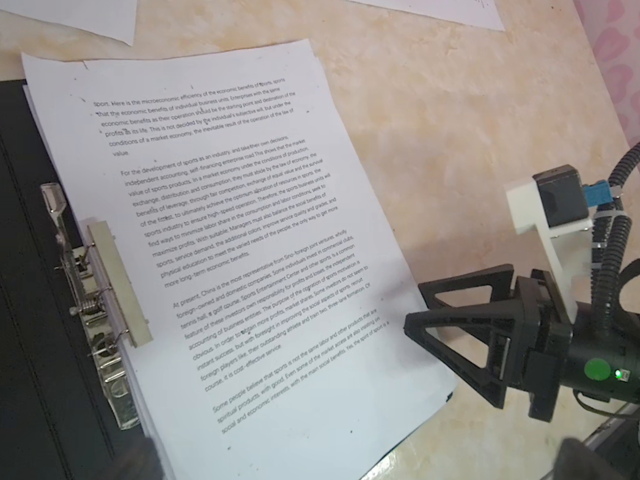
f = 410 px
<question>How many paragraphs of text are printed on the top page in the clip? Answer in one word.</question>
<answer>Four</answer>
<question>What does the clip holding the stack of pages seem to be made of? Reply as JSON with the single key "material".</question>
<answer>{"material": "metal"}</answer>
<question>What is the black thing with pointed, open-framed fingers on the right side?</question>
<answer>It is a robotic gripper.</answer>
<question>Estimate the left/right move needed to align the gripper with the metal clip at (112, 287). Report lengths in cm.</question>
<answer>Left by 13.3cm</answer>
